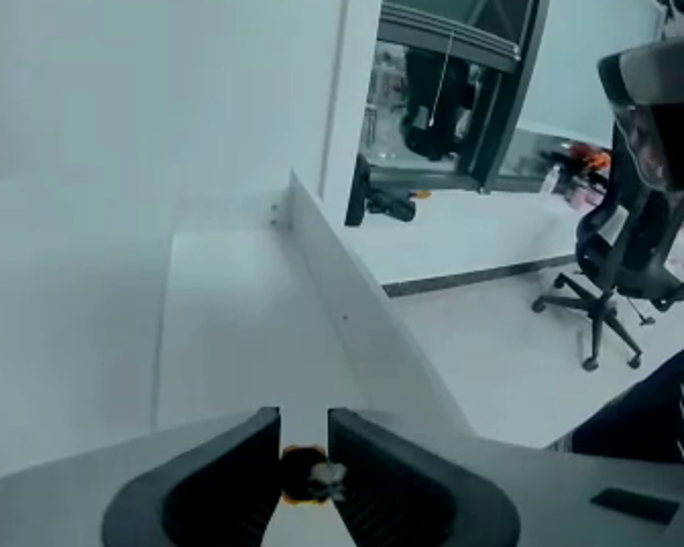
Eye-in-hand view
How much distance separates the camera from the point at (536, 299)? (Unit: mm)
1503 millimeters
Between the point at (98, 78) and the point at (357, 210), which is nearer the lens?
the point at (98, 78)
How far back from the point at (324, 346) is the point at (579, 275) along the optical axis? (Unit: mm)
1387 millimeters
Where along the depth axis is the point at (151, 190), counting from the camera? (Unit: mm)
445 millimeters
